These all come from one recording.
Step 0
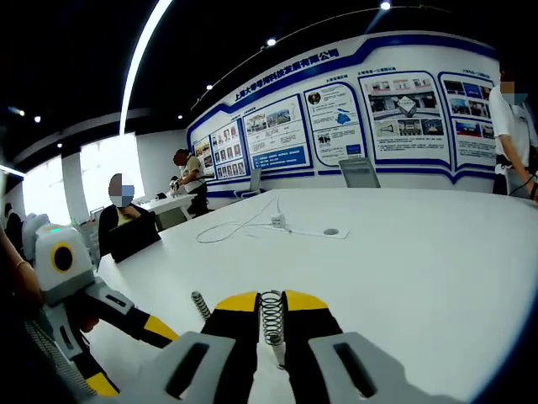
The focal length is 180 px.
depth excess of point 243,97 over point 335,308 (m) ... 2.5
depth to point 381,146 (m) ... 1.6
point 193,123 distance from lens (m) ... 4.0
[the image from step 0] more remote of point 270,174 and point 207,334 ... point 270,174
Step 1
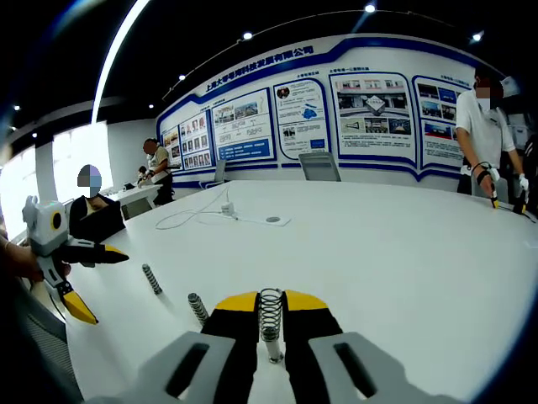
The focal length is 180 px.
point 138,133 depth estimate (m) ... 3.4
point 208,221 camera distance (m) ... 0.6
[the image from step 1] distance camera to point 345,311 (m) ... 0.2
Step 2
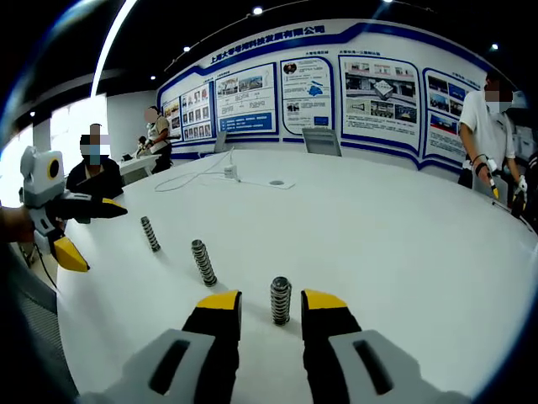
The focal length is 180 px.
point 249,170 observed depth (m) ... 0.7
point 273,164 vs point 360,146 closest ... point 273,164
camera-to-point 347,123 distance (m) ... 1.8
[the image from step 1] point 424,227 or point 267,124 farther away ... point 267,124
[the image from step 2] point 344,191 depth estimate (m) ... 0.4
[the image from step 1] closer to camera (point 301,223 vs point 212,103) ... point 301,223
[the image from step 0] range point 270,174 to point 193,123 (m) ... 2.9
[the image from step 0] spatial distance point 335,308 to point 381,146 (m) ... 2.0
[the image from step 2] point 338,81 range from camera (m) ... 1.6
